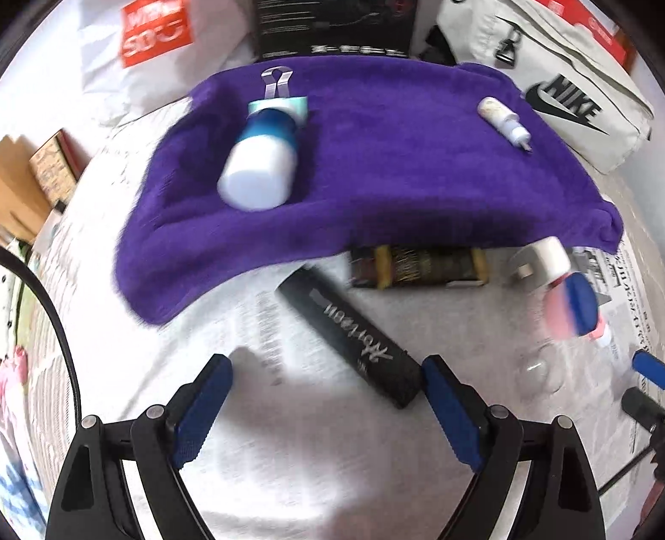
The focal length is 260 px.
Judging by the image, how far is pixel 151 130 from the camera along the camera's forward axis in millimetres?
210

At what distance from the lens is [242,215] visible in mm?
104

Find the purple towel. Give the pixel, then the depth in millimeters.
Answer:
(394,161), 164 millimeters

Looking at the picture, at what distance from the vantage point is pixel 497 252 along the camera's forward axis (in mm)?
141

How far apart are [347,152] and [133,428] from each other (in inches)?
7.33

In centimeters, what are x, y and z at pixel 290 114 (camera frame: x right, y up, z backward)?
(-2.6, 10.0, -14.4)

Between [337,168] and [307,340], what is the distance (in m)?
0.107

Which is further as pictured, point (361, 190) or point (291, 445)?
point (361, 190)

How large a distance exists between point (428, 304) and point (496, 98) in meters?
0.274

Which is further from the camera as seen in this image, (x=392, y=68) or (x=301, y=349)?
(x=392, y=68)

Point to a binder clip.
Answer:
[281, 98]

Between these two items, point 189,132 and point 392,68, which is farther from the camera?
point 392,68

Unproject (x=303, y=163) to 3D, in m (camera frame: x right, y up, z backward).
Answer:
(-0.018, 0.071, -0.162)

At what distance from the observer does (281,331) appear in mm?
120

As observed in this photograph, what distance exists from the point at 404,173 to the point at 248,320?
5.15 inches

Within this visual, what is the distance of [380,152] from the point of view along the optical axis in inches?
6.63

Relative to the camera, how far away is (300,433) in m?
0.097

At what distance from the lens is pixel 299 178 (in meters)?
0.155

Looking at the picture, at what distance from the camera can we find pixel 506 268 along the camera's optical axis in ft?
0.448
